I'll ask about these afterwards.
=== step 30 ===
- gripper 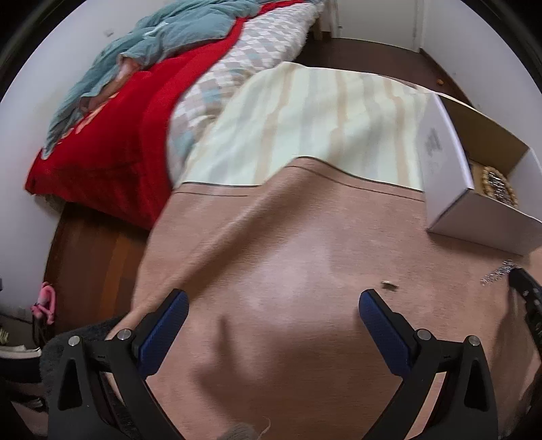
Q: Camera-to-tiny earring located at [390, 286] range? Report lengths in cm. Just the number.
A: 13.5
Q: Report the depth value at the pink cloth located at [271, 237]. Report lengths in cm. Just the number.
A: 15.8
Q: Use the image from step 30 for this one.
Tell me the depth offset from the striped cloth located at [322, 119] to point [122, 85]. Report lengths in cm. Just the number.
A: 18.6
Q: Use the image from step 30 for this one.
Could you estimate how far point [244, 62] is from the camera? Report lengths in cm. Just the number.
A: 29.4
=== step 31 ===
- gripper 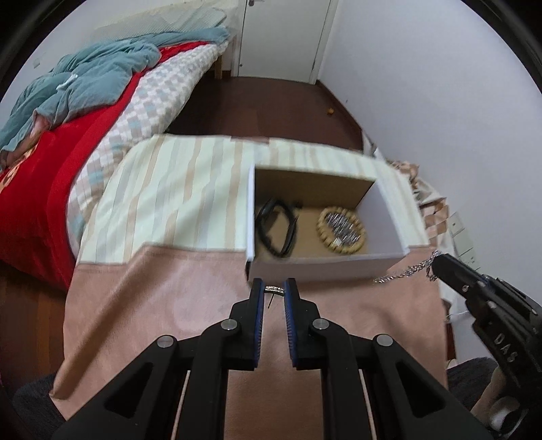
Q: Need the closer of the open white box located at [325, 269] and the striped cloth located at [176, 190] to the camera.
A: open white box
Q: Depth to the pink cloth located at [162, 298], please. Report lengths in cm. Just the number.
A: 20.2
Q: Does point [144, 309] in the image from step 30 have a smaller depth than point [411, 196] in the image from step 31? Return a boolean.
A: true
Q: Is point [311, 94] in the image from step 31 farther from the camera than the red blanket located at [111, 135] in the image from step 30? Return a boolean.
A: true
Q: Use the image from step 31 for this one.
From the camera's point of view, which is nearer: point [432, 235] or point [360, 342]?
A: point [360, 342]
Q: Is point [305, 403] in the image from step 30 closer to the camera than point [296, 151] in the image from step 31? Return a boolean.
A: true
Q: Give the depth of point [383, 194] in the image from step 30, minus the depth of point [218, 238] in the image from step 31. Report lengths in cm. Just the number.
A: -9.2
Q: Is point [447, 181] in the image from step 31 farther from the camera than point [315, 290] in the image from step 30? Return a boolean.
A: true
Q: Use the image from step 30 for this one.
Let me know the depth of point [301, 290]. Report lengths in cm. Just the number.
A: 14.6
